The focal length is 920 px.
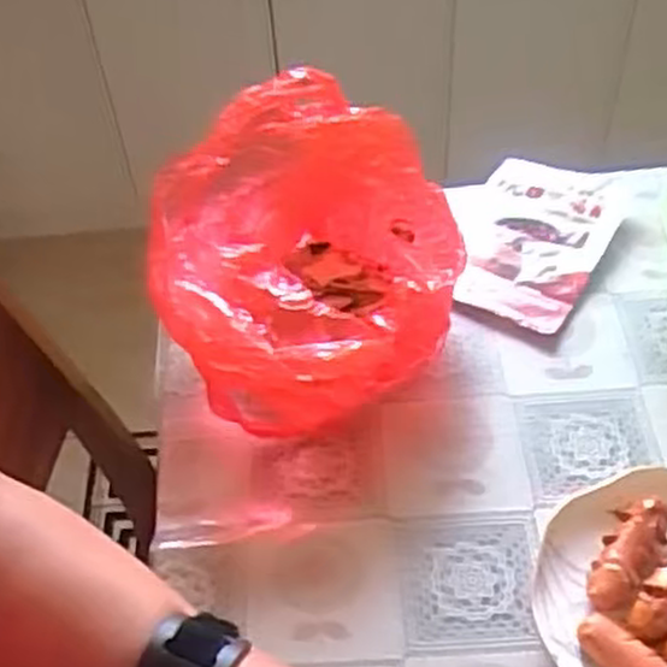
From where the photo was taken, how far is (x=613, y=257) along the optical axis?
2.805 ft

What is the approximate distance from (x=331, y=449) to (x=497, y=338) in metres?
0.181

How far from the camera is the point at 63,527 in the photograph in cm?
40.7

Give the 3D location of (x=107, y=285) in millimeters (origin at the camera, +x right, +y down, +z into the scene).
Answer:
(-475, -100, 1918)

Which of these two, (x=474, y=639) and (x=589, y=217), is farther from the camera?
(x=589, y=217)

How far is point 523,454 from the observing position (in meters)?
0.726

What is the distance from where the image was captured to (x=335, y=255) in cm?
83.8

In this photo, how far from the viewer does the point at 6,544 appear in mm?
387

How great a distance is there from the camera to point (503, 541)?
0.676 metres

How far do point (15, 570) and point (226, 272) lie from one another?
0.405 metres

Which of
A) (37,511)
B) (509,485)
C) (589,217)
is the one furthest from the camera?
(589,217)

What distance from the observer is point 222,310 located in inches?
27.77

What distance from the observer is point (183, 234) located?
0.776 metres

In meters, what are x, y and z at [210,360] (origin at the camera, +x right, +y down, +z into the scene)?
(-0.094, 0.021, 0.694)

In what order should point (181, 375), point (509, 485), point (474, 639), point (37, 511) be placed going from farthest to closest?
point (181, 375), point (509, 485), point (474, 639), point (37, 511)

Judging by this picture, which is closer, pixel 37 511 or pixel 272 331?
pixel 37 511

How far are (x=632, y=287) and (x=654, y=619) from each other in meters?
0.336

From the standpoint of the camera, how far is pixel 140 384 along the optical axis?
1.848 metres

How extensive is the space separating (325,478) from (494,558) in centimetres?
14.3

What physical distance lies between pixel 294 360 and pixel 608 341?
290mm

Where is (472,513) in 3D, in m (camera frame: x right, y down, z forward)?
(0.104, 0.136, 0.693)

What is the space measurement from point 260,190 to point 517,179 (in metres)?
0.263

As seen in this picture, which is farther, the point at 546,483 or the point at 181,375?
the point at 181,375
